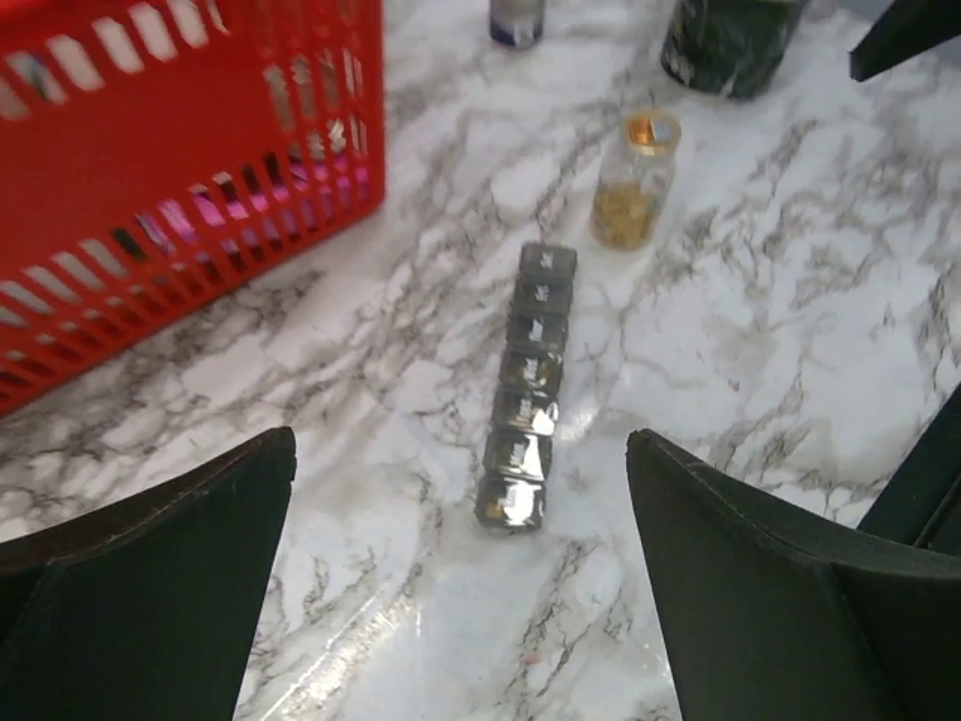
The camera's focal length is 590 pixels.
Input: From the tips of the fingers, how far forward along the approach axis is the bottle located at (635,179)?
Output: 26.1 cm forward.
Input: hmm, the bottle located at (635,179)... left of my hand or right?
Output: Hmm, right.
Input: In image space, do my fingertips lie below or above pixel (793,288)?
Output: The fingertips appear below pixel (793,288) in the 2D image.
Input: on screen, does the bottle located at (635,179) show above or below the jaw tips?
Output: The bottle located at (635,179) appears above the jaw tips in the camera image.
